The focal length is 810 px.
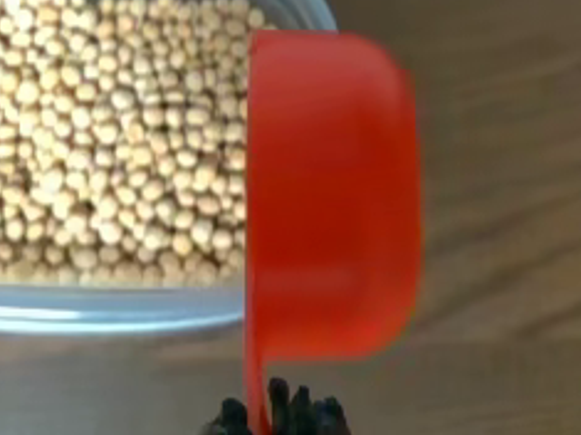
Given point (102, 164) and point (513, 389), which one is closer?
point (102, 164)

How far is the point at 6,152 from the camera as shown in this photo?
0.243 metres

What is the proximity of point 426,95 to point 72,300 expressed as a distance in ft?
0.569

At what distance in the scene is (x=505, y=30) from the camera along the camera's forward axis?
341mm

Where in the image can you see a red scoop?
(332, 194)

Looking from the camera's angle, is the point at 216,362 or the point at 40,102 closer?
the point at 40,102

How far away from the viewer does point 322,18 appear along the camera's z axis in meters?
0.247

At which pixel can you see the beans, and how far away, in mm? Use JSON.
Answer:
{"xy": [48, 124], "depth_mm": 242}

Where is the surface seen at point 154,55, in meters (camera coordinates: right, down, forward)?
(-0.043, -0.051, 0.251)

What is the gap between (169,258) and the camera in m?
0.245

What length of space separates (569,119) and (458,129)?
5.1 cm

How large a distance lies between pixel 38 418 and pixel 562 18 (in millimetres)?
268

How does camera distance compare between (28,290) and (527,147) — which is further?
(527,147)

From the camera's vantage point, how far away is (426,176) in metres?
0.326

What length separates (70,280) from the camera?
0.241 metres

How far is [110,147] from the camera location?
0.243 metres

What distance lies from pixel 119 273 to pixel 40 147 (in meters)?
0.046

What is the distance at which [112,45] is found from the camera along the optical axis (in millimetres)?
249

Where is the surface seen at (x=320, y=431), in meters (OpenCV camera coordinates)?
(0.003, 0.022, 0.084)
